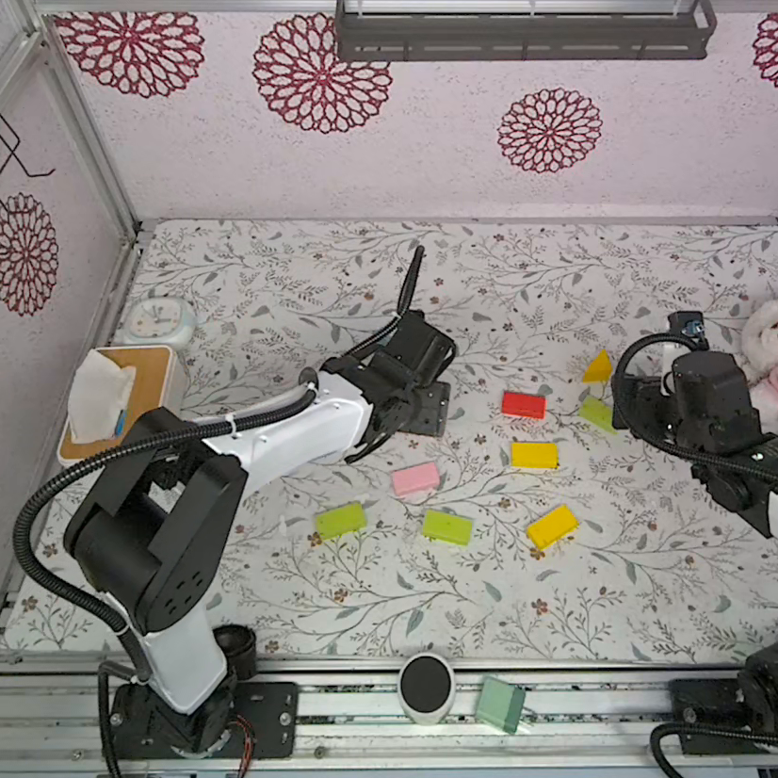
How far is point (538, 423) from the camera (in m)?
0.989
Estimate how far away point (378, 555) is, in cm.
87.3
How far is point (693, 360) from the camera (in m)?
0.685
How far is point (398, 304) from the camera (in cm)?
78.3
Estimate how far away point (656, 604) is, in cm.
83.6
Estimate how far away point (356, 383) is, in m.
0.652
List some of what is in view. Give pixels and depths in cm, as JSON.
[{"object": "pink block", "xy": [414, 478], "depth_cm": 92.9}, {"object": "yellow rectangular block", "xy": [523, 454], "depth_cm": 96.5}, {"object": "yellow block", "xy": [556, 525], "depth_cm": 89.3}, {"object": "green block", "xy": [438, 526], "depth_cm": 89.4}, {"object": "green block", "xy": [351, 517], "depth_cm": 90.4}]
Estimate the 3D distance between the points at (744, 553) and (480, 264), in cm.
57.4
